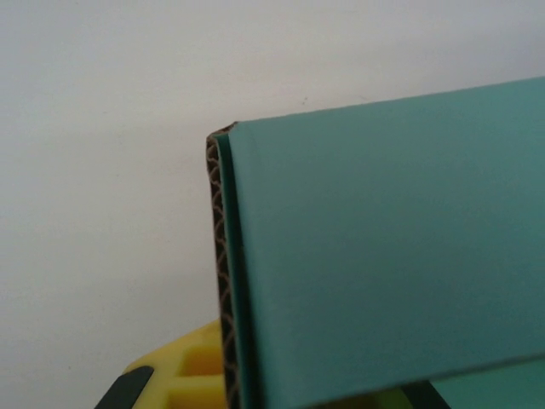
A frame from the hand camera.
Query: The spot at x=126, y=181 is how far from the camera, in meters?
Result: 0.166 m.
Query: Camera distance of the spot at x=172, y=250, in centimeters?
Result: 14.5 cm.
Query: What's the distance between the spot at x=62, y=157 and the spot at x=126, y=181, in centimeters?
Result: 4.3 cm.
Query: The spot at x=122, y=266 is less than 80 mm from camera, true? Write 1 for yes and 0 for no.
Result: 0
